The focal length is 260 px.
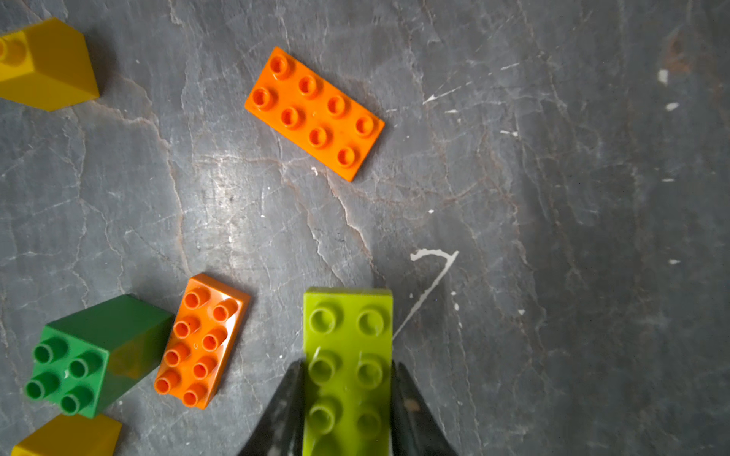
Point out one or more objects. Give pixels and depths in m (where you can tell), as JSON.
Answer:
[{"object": "lime brick", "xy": [348, 335], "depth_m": 0.084}, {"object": "yellow sloped bricks", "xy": [43, 64]}, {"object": "flat orange plate", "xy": [315, 113], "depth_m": 0.124}, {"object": "floor", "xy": [553, 197], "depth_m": 0.131}, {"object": "green brick", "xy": [99, 355], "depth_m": 0.111}]

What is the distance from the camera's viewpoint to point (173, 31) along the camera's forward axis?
13.2cm

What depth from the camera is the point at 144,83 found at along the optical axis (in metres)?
0.135

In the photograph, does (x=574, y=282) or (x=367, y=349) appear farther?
(x=574, y=282)

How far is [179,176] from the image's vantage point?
139 millimetres

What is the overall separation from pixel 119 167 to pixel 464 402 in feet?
0.742

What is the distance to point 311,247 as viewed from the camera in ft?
0.457

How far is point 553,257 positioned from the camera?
0.134 meters

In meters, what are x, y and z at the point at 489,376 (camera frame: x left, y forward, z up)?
(-0.076, 0.141, -0.076)

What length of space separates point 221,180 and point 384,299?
10.8cm

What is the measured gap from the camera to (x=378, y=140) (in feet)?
0.435

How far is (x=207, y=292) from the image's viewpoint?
0.135 metres

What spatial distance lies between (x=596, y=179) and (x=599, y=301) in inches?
2.34

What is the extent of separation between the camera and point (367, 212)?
0.136 meters

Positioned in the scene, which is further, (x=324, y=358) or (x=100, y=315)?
(x=100, y=315)

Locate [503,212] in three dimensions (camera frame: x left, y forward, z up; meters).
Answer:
(-0.079, 0.133, 0.008)

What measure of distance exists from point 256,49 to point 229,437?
0.672ft
